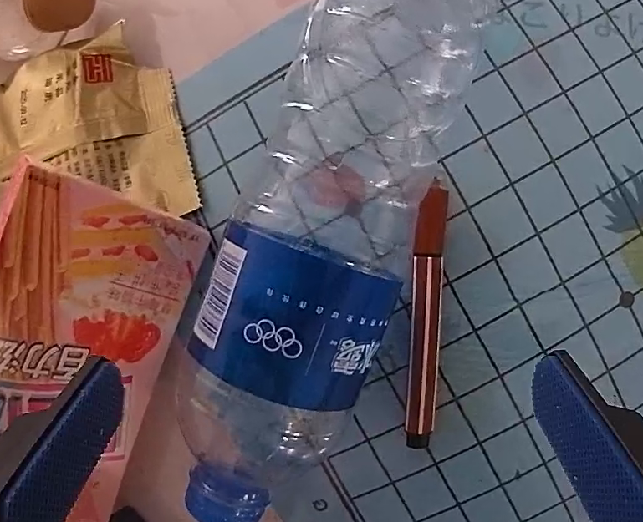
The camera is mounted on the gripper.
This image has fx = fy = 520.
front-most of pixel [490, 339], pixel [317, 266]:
pixel [317, 266]
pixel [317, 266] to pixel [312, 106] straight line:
1.9 inches
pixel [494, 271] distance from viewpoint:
7.5 inches
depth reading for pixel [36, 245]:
6.4 inches
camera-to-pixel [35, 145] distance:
8.5 inches
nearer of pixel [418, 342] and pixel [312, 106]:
pixel [312, 106]
